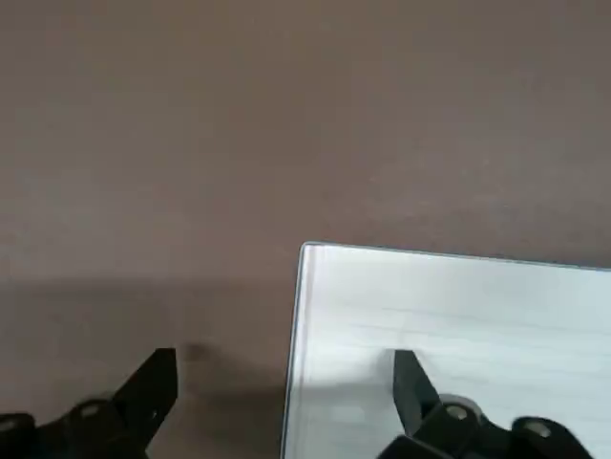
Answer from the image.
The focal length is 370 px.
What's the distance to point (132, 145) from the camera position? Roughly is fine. 0.16 meters
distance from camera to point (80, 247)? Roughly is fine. 0.16 meters
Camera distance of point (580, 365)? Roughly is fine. 0.14 meters
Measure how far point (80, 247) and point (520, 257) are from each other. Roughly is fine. 0.19 meters
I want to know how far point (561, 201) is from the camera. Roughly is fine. 0.16 meters
